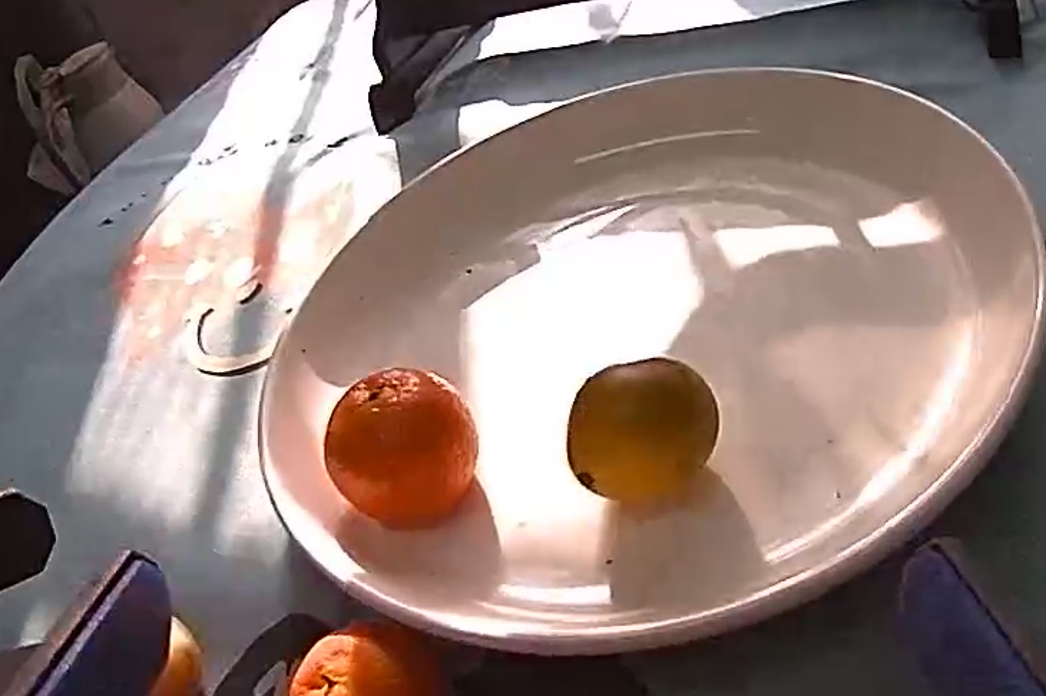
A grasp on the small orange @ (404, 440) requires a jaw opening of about 2in.
